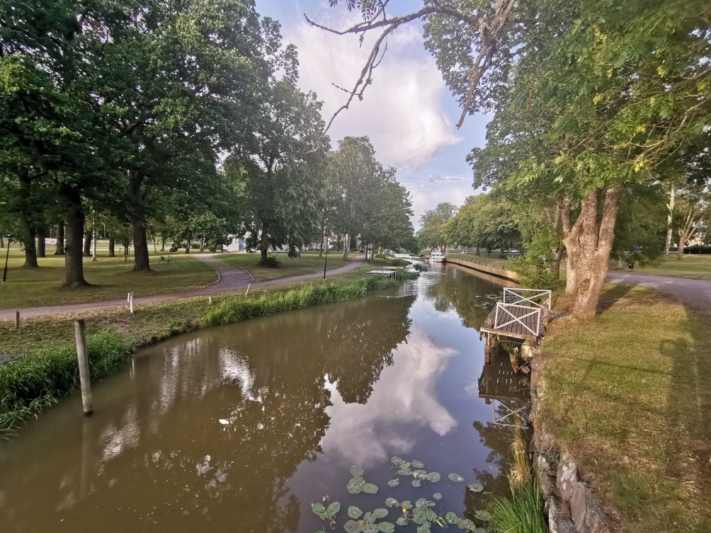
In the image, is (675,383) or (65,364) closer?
(675,383)

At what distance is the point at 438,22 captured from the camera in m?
9.22

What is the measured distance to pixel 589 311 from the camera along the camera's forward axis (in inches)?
379

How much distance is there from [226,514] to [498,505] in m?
3.58

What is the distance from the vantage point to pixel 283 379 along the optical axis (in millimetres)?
8623

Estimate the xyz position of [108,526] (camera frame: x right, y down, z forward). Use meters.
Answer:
(-3.06, 3.21, 3.87)

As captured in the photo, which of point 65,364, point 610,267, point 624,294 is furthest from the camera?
point 610,267

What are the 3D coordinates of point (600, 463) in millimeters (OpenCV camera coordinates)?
(2806, 2267, 3603)

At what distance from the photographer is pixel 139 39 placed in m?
13.2

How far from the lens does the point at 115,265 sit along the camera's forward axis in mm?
23400

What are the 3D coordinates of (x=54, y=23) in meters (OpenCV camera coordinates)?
(-11.06, -8.91, 11.43)

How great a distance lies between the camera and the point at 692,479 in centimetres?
318

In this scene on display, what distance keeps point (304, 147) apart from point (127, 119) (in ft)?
43.4

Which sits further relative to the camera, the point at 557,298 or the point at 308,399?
the point at 557,298

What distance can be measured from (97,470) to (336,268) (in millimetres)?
25970

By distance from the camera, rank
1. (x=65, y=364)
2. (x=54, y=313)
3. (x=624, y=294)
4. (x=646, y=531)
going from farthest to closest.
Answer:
1. (x=624, y=294)
2. (x=54, y=313)
3. (x=65, y=364)
4. (x=646, y=531)

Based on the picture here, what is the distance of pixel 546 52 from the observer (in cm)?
578

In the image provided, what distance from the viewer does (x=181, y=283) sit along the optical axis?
674 inches

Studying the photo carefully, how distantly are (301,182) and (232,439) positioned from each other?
73.5ft

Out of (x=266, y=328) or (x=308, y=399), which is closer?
(x=308, y=399)

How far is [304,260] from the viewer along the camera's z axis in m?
35.9

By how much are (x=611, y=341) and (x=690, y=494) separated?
5615mm

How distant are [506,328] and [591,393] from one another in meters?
4.72
